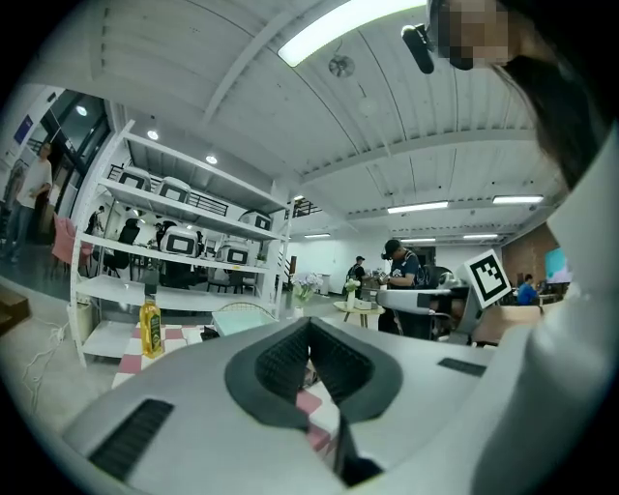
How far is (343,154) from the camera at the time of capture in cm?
204.5

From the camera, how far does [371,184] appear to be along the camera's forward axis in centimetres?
267.4

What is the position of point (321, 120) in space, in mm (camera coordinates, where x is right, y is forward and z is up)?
(167, 1511, 1620)

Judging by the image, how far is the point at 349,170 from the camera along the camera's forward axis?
7.056 ft

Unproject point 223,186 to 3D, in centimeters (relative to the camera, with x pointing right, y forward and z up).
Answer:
(-91.8, 139.1, 66.6)

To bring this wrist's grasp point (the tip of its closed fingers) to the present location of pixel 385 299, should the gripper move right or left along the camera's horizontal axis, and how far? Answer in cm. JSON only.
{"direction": "right", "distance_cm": 9.1}

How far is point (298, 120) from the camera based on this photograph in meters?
1.541

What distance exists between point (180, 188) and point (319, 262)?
4.692 meters

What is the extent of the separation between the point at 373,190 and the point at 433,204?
1.241 metres

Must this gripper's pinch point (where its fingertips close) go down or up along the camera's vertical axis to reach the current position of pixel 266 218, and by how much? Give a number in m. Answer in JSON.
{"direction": "up", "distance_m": 0.405}

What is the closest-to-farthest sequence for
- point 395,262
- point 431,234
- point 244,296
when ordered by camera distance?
point 395,262 → point 244,296 → point 431,234

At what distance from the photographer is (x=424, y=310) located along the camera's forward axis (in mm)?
140

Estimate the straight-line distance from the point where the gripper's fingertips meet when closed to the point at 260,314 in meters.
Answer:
0.393

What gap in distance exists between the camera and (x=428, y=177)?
2.057 meters

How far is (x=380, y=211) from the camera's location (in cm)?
361.6

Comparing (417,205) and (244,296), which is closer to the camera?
(244,296)

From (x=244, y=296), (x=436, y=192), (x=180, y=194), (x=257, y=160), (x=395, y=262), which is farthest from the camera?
(x=436, y=192)

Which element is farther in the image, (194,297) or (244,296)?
(244,296)

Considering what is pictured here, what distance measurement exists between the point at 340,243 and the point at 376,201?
2101 mm

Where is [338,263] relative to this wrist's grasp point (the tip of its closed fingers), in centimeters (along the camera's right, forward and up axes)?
(105.5, 490.0, -51.6)

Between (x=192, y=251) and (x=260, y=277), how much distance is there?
1.083 metres

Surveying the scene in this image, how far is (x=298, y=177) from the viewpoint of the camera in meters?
2.657

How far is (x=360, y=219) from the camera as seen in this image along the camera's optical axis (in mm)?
4068

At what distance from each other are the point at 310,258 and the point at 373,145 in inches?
167.45

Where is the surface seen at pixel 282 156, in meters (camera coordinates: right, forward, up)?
(-0.438, 2.244, 1.562)

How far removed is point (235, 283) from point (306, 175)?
226.6cm

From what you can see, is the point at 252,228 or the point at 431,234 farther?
the point at 431,234
